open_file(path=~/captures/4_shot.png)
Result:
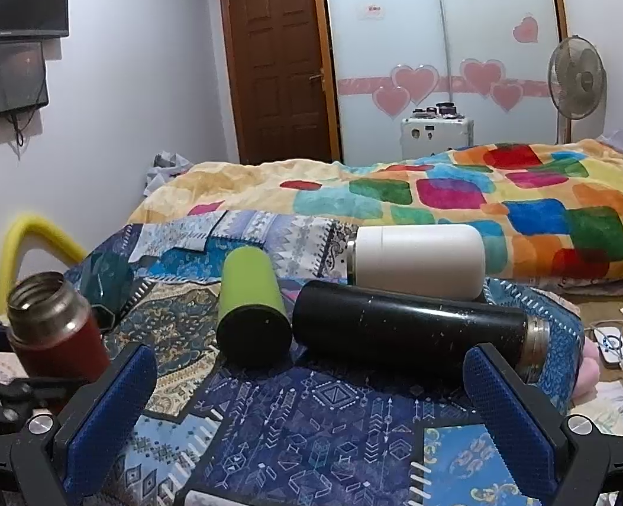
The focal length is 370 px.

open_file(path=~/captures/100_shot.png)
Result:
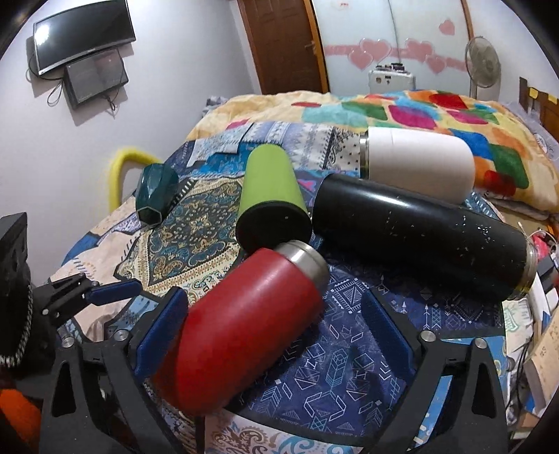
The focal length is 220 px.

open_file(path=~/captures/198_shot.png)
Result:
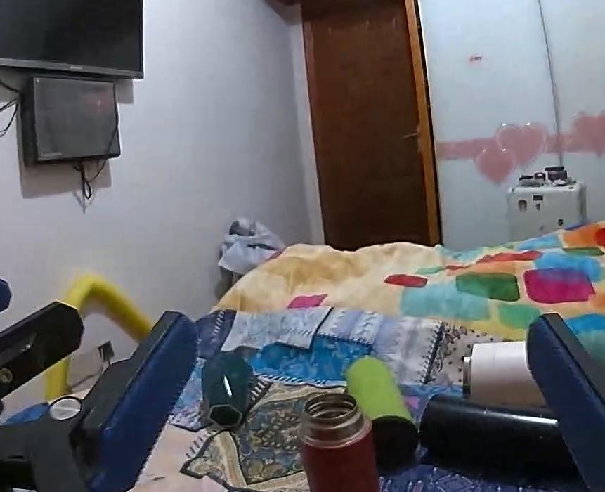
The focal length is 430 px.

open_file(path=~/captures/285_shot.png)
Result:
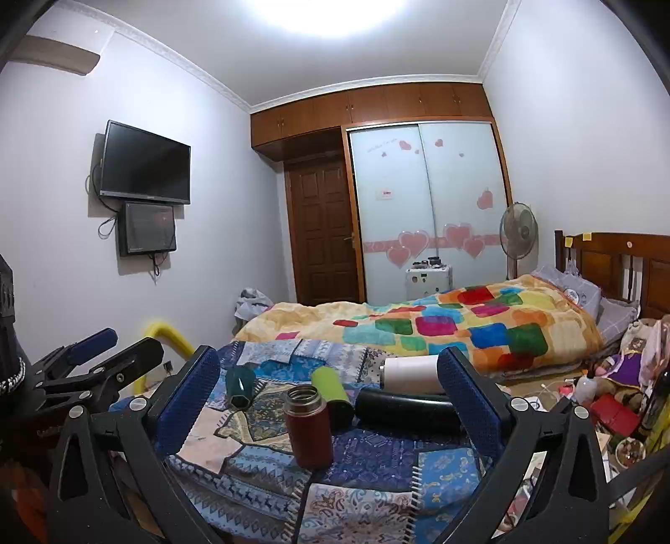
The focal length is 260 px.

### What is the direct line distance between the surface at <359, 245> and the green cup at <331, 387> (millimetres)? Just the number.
1999

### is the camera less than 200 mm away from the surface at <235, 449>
No

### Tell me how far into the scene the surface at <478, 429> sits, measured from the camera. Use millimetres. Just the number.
70

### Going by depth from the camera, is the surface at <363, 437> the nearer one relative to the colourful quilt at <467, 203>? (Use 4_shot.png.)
Yes

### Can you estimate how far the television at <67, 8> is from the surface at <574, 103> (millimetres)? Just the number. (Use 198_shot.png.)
2357

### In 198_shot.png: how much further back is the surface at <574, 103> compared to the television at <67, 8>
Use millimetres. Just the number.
652

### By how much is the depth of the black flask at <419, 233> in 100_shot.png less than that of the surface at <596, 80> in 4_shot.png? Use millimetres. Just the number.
1108

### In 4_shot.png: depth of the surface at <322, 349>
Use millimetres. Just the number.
302

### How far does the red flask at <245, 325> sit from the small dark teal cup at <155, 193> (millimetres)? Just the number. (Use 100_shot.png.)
266

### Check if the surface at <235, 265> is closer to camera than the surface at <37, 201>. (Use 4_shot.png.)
Yes

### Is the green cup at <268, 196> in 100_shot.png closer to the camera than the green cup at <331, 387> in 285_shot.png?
Yes

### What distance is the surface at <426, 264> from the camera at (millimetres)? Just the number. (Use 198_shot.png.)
1223

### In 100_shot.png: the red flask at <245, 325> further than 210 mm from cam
No

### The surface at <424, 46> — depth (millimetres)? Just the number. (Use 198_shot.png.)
2140

